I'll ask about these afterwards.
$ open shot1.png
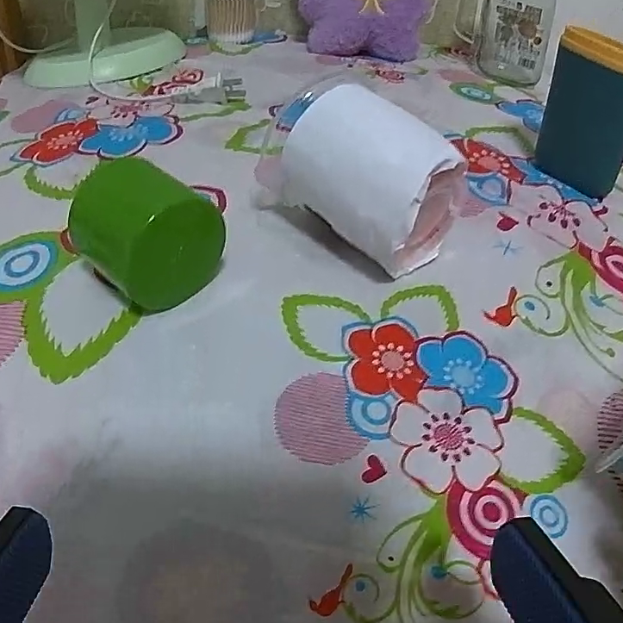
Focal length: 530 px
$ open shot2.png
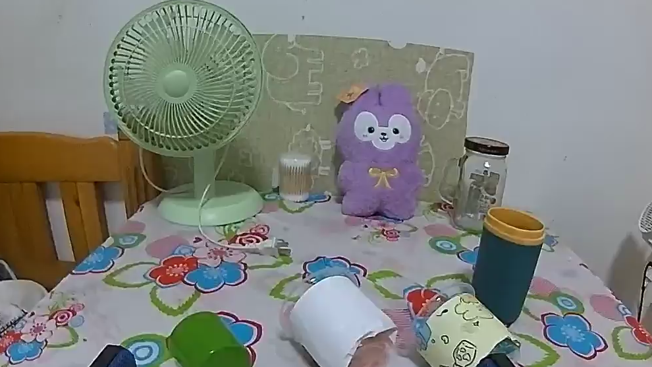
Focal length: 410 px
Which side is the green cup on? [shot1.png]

Left

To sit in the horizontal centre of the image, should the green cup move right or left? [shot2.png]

Left

